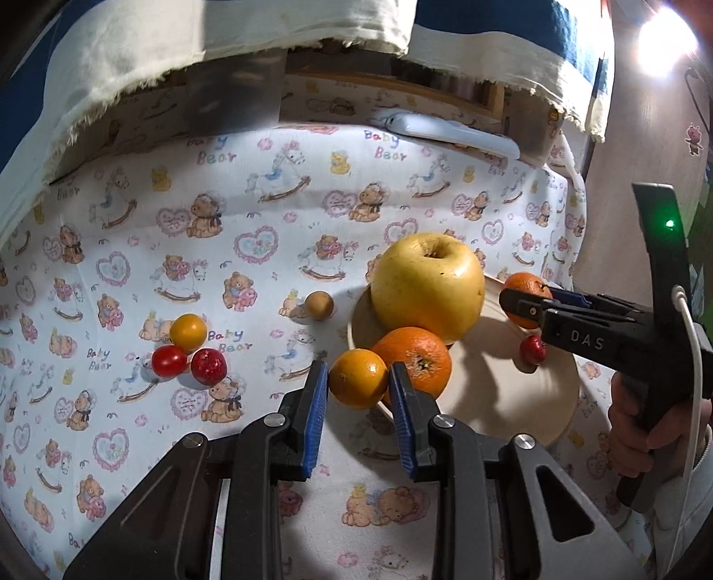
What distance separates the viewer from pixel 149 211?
0.493ft

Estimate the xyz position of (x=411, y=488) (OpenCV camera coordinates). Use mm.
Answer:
(32, 109, 126)

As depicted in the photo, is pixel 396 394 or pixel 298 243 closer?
pixel 396 394

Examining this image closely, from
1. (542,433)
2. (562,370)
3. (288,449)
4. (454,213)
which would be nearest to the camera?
(288,449)

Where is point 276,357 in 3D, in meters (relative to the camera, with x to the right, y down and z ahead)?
(-0.058, 0.044, 0.192)

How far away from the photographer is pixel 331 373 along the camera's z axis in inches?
4.56

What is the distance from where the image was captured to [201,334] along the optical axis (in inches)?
7.06

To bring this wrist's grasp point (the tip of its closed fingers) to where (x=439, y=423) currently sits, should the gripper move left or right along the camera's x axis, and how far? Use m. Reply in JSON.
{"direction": "right", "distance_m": 0.025}

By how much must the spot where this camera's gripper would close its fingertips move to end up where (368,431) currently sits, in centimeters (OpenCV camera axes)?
(0.8, 4.8, 2.4)

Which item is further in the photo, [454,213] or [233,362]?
[454,213]

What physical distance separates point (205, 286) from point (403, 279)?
0.532 ft

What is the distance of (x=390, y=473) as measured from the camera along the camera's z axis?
0.133 metres

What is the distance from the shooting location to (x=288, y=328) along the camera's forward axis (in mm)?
216

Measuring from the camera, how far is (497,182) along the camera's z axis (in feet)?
0.826

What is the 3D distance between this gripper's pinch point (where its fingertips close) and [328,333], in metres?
0.088

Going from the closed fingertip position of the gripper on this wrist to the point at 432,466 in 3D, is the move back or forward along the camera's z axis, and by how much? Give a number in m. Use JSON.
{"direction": "back", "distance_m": 0.069}

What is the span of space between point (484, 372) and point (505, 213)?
208 mm

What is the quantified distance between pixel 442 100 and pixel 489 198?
179 millimetres

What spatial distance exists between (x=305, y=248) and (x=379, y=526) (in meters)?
0.209

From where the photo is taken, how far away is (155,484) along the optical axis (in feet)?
0.136

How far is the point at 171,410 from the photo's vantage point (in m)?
0.143

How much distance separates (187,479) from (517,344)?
25.2 cm

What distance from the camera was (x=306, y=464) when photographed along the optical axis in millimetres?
63

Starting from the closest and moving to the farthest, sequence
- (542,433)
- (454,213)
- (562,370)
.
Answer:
(542,433)
(562,370)
(454,213)

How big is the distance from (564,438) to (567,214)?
356mm

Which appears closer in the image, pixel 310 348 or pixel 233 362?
pixel 233 362

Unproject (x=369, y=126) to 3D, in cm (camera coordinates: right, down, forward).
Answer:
(1.2, -14.3, 19.8)
